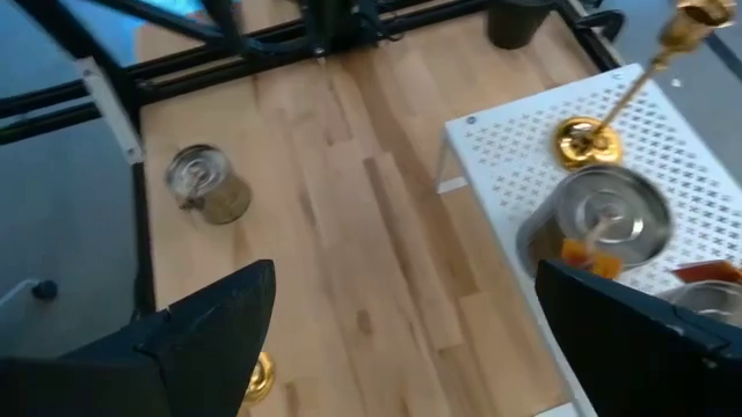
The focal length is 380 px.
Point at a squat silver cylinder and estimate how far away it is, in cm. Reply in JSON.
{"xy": [210, 190], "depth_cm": 45.7}
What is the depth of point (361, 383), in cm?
44.2
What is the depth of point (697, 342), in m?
0.06
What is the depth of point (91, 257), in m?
1.44
